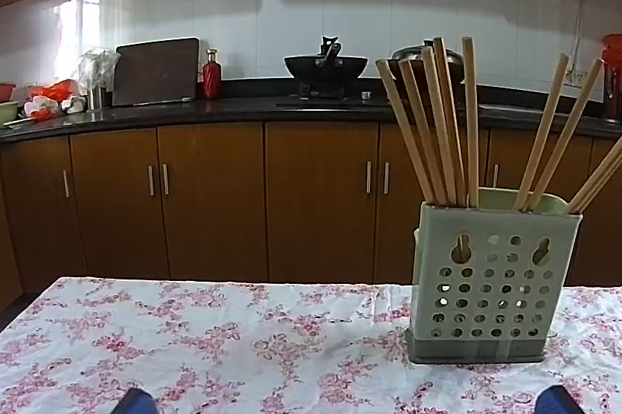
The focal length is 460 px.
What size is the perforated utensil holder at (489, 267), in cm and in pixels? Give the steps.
Physical size ≈ 15.3 cm
Opposite edges: (486, 362), (502, 189)
Size in the image = √((502 − 486)² + (362 − 189)²) = 174 px
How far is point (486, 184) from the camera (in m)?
1.492
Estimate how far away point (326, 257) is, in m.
1.583
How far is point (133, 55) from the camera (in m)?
1.733
